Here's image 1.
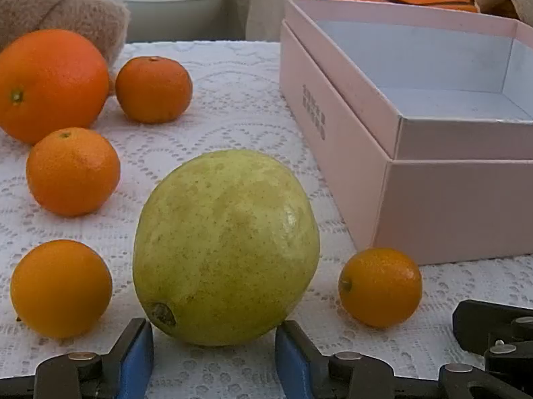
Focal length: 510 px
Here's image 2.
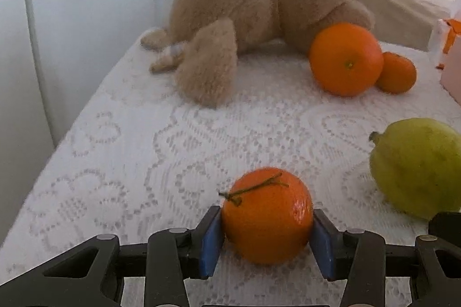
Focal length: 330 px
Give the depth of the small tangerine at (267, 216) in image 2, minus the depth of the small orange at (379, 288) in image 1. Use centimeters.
-3.7 cm
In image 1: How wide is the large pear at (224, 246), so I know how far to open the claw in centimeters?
5.6 cm
